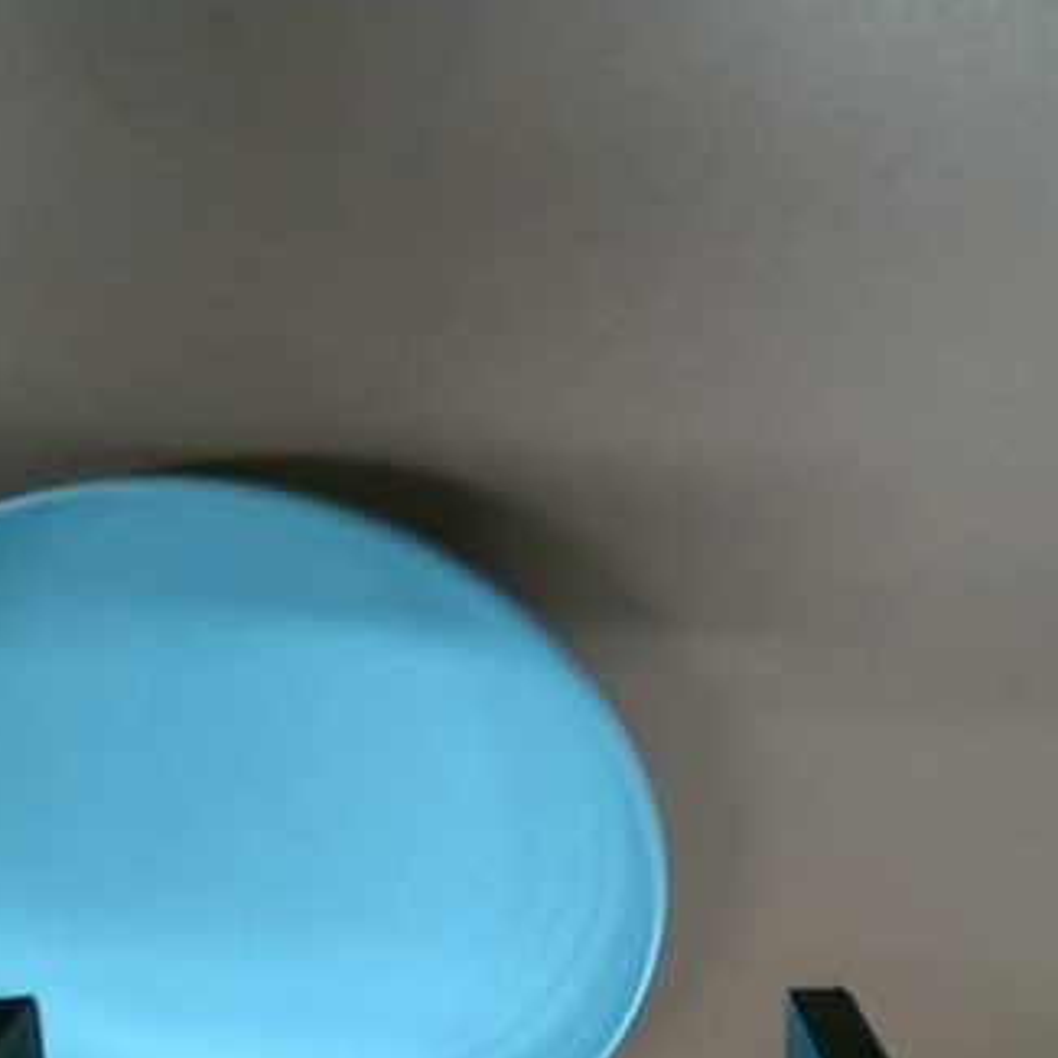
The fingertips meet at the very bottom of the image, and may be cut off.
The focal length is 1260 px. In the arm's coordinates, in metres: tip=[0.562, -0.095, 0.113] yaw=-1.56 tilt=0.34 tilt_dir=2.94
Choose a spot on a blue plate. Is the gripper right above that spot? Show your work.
Blue plate: at (203, 763)
Spot straight below the gripper: (483, 608)
Gap right in the image ~ -0.068 m
Gap up in the image ~ -0.048 m
Image right, in the arm's axes = (cos(yaw), sin(yaw)) = (cos(-1.56), sin(-1.56)) = (0.011, -1.000)
Image up, in the arm's axes = (-sin(yaw), cos(yaw)) = (1.000, 0.011)
Move = gap right * image right + gap up * image up = -0.068 * (0.011, -1.000) + (-0.048) * (1.000, 0.011) = (-0.049, 0.067) m
Target = tip + move = (0.562, -0.095) + (-0.049, 0.067) = (0.513, -0.028) m
Distance to move = sqrt((-0.049)**2 + 0.067**2) = 0.083 m
Lined up (within 0.02 m)? 0.083 >= 0.02, so no
